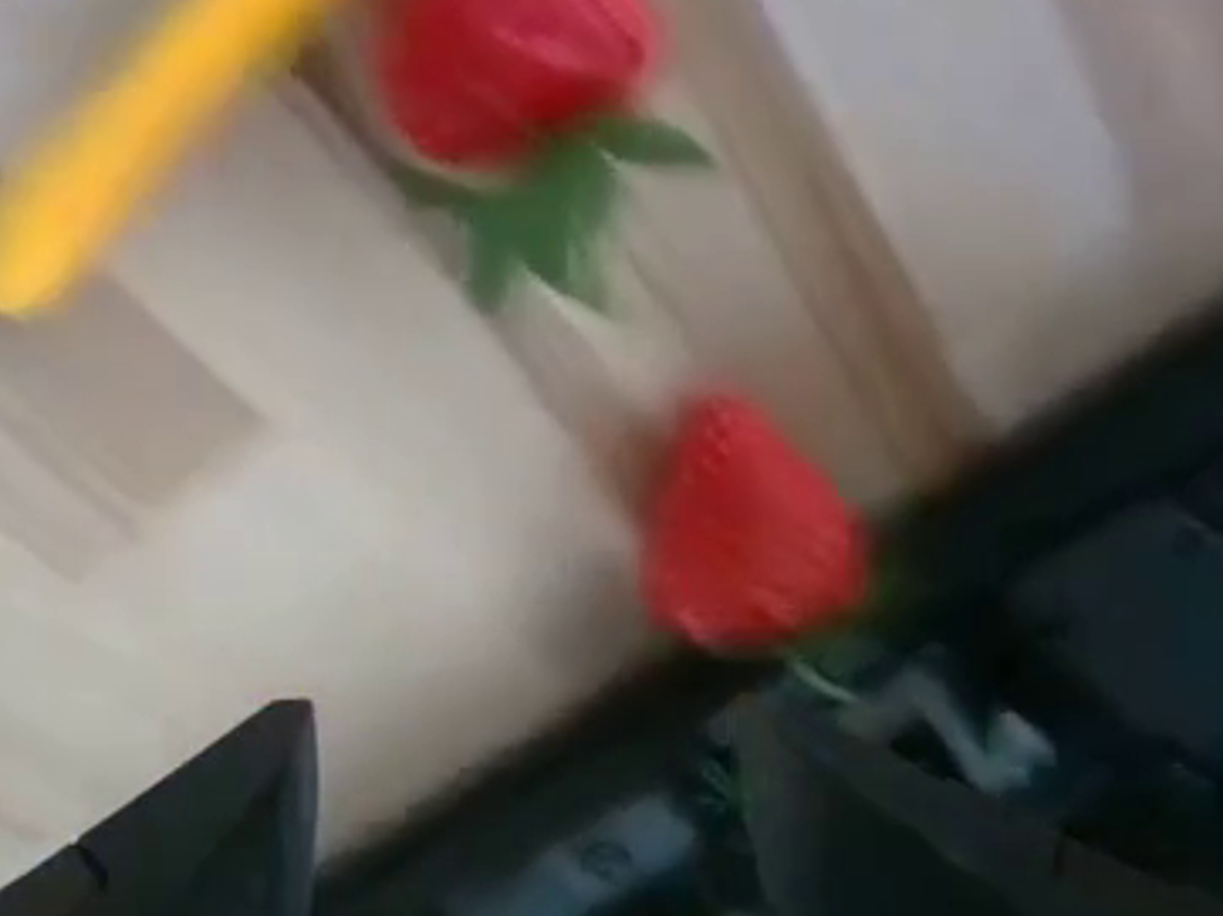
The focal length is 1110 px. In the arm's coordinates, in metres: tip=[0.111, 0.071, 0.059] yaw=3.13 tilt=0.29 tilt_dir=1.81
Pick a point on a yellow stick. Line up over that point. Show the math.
Yellow stick: at (59, 207)
Where the gripper would land: (492, 397)
Gap right in the picture ~ -0.054 m
Gap up in the picture ~ 0.034 m
Picture right, in the arm's axes = (cos(yaw), sin(yaw)) = (cos(3.13), sin(3.13)) = (-1.000, 0.012)
Picture up, in the arm's axes = (-sin(yaw), cos(yaw)) = (-0.012, -1.000)
Move = gap right * picture right + gap up * picture up = -0.054 * (-1.000, 0.012) + 0.034 * (-0.012, -1.000) = (0.054, -0.035) m
Goal = tip + move = (0.111, 0.071) + (0.054, -0.035) = (0.165, 0.036) m
Length of the move = sqrt(0.054**2 + (-0.035)**2) = 0.064 m
Lined up already (within 0.02 m)? 0.064 >= 0.02, so no
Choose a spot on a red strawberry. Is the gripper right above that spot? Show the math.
Red strawberry: at (755, 566)
Where the gripper would land: (492, 397)
Gap right in the picture ~ 0.037 m
Gap up in the picture ~ -0.017 m
Picture right, in the arm's axes = (cos(yaw), sin(yaw)) = (cos(3.13), sin(3.13)) = (-1.000, 0.012)
Picture up, in the arm's axes = (-sin(yaw), cos(yaw)) = (-0.012, -1.000)
Move = gap right * picture right + gap up * picture up = 0.037 * (-1.000, 0.012) + (-0.017) * (-0.012, -1.000) = (-0.037, 0.017) m
Goal = tip + move = (0.111, 0.071) + (-0.037, 0.017) = (0.074, 0.088) m
Length of the move = sqrt((-0.037)**2 + 0.017**2) = 0.041 m
Lined up (within 0.02 m)? 0.041 >= 0.02, so no
